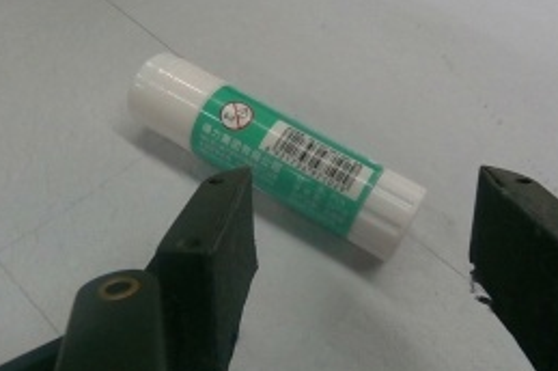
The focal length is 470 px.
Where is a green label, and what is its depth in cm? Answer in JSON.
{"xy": [311, 171], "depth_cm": 13.6}
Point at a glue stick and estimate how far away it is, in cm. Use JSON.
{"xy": [356, 197], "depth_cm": 13.3}
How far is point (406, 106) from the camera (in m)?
0.190
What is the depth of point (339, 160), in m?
0.137
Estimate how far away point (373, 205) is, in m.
0.133
